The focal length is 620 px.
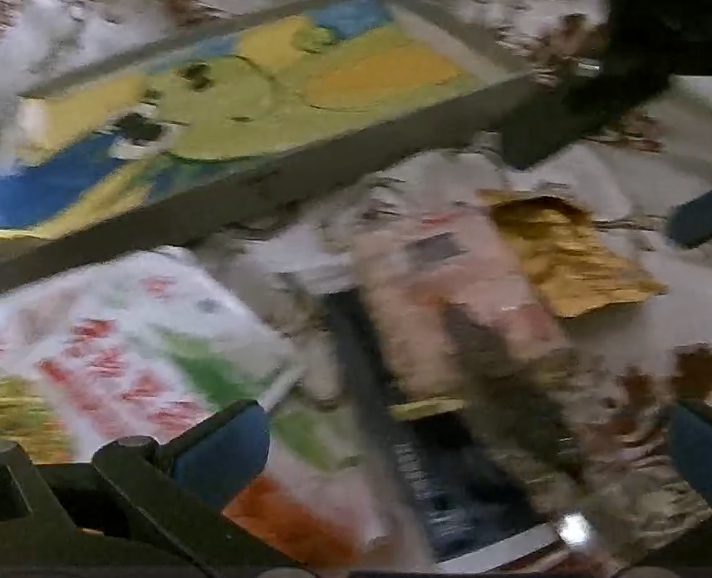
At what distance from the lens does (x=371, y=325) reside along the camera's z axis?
264mm

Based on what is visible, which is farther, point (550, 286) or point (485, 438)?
point (550, 286)

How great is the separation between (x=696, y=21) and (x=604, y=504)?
167 mm

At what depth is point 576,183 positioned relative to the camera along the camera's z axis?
13.43 inches

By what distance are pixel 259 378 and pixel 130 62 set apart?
370 mm

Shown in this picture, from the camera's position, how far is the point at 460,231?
0.910 feet

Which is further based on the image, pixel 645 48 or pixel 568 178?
pixel 568 178

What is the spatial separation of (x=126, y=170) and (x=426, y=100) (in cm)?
21.7

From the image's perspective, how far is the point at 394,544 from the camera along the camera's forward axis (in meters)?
0.20

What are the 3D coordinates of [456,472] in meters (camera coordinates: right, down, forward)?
(0.035, 0.067, 0.217)

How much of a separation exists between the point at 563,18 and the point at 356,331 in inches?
12.15

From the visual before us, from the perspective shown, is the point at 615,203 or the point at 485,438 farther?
the point at 615,203

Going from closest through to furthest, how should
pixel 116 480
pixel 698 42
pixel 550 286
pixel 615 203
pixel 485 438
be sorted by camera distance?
pixel 116 480, pixel 698 42, pixel 485 438, pixel 550 286, pixel 615 203

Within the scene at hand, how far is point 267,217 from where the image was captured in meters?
0.36

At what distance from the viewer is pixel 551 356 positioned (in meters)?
0.24

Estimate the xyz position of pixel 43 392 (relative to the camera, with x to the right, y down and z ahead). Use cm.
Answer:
(-13.1, 4.3, 23.3)

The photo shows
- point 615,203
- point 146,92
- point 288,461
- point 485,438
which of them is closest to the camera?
point 485,438

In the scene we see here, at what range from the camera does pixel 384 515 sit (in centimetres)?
21.3

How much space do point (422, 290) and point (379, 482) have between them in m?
0.08

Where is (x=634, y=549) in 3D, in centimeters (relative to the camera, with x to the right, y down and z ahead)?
(9.2, 9.2, 18.6)

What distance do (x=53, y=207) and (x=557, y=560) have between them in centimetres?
36.9

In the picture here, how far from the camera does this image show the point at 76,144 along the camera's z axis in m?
0.45

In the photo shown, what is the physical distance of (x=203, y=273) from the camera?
29.0 centimetres
